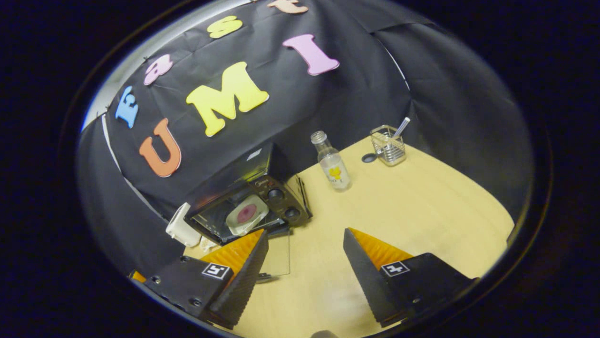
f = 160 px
[INFO] the spot at pixel (246, 114) distance from lens: 0.627 metres
[INFO] further back: the spot at pixel (173, 201) or the spot at pixel (398, 95): The spot at pixel (173, 201)
[INFO] estimated depth of the spot at pixel (296, 94): 0.610 metres
[INFO] the spot at pixel (332, 194) observed depth: 0.438 metres
